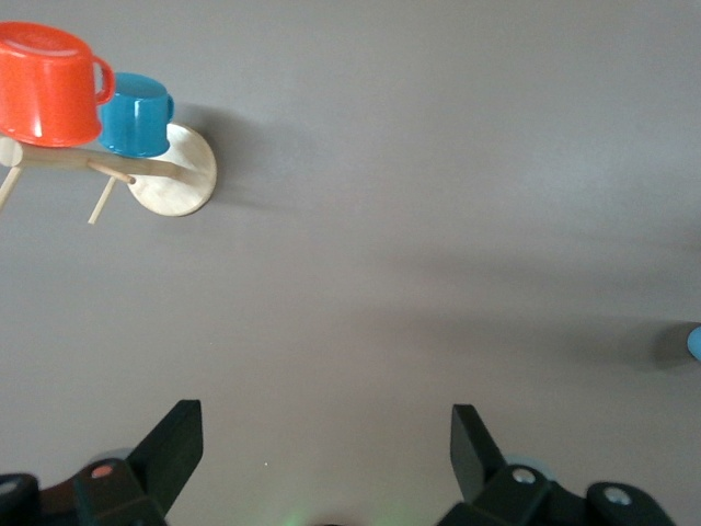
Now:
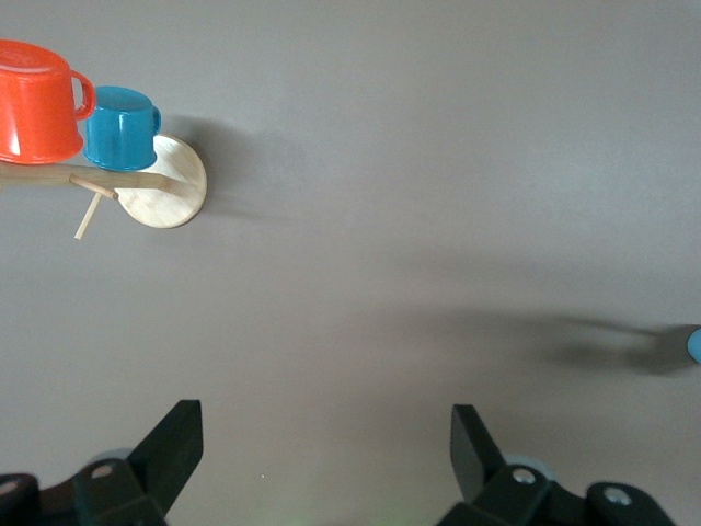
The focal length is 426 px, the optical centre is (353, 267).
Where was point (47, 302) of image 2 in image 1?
[55, 288]
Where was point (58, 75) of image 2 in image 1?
[81, 59]
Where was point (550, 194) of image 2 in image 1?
[556, 190]
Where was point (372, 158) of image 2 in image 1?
[382, 151]
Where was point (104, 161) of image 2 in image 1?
[119, 147]
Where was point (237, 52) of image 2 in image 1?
[249, 42]
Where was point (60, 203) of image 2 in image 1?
[70, 189]
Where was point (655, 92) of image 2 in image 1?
[663, 92]
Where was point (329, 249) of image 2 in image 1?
[336, 240]
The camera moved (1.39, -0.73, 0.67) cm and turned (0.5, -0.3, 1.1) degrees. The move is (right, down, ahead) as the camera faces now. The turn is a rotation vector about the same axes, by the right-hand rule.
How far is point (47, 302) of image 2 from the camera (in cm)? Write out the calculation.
Same point in image 1: (55, 288)
Lens distortion: small
With the camera's turn undone = (55, 288) rotated by (-0.5, 0.3, -1.1) degrees = (59, 297)
Shift in x = 59 - 47 = 12 px
Pixels from centre = 59 - 353 = -294 px
Depth = (focal length · move right - pixels from centre · move ahead) / shift = (426 · 1.39 - (-294) · 0.67) / 12 = (592.14 - (-196.98)) / 12 = 789.12 / 12 = 65.8 cm
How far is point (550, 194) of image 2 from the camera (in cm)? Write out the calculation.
Same point in image 1: (556, 190)
Lens distortion: small
With the camera's turn undone = (556, 190) rotated by (-0.5, 0.3, -1.1) degrees = (557, 190)
Shift in x = 557 - 550 = 7 px, too small to triangulate
Estimated depth ≈ 60.2 cm
